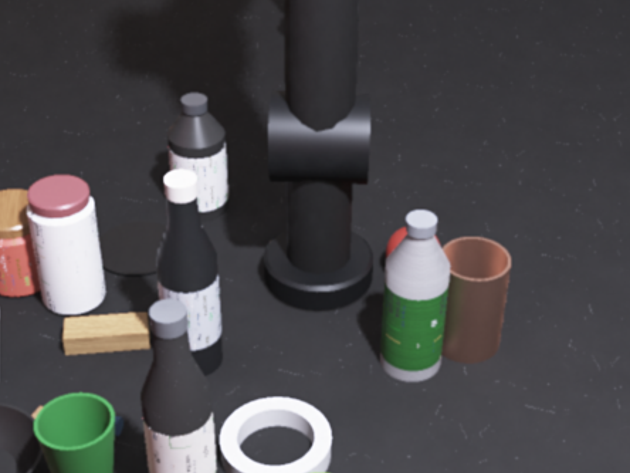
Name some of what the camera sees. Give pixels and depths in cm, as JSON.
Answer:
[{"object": "bottle", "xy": [190, 270], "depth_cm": 113.4}, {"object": "cup", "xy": [85, 463], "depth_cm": 103.7}]

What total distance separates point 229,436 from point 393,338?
19.9 centimetres

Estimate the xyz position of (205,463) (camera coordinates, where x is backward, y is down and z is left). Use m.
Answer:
(-1.032, 0.202, 0.097)

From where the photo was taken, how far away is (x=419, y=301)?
114.8cm

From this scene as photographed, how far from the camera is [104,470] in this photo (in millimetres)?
1061

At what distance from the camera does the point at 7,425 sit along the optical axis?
1.138 m

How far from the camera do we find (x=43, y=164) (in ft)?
5.043

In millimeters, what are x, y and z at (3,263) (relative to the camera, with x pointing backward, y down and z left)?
(-1286, 30, 338)

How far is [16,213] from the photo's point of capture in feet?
4.218

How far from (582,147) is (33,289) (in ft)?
2.494

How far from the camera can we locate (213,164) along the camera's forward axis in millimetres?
1397

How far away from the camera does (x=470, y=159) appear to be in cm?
155.8

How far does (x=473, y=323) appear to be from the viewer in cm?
120.2
